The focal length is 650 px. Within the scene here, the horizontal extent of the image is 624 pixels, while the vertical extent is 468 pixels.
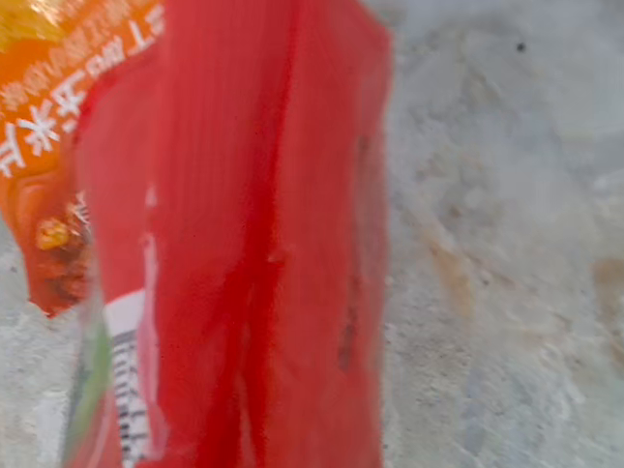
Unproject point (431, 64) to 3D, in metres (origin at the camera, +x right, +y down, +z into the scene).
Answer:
(0.034, -0.048, 0.236)

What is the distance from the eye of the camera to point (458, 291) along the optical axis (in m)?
0.22

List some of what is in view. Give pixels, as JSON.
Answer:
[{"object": "red packet", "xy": [247, 283]}]

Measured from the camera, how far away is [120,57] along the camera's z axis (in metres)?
0.23

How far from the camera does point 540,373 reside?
209mm

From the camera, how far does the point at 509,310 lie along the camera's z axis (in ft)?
0.71

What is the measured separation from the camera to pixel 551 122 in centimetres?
22.2

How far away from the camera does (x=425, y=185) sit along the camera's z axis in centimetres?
23.0

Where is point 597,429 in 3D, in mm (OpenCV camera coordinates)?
(78, 53, 202)

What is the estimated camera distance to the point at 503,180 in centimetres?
22.3

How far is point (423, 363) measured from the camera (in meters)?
0.22
